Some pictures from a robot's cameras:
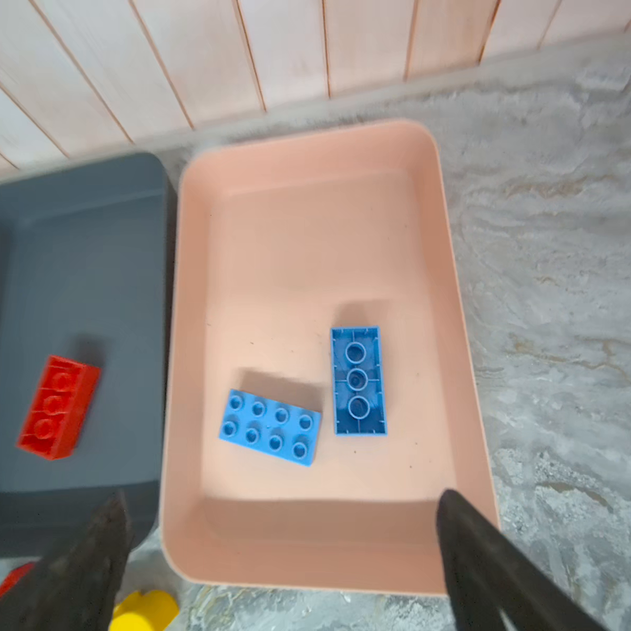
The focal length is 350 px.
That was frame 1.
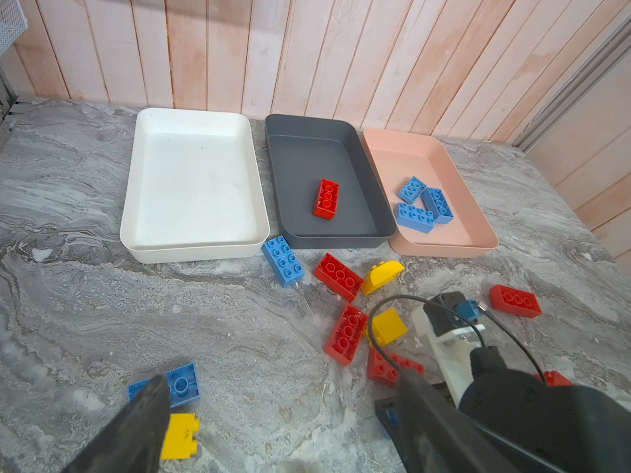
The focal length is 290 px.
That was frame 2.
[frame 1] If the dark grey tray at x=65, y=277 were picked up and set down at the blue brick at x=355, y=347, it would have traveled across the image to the right.
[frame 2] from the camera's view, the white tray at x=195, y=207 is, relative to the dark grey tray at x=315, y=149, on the left.
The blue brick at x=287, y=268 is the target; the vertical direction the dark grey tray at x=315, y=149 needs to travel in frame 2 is down.
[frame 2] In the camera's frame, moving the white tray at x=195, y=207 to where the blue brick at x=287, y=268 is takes 14.0 cm right, 8.0 cm down and 4.9 cm back.
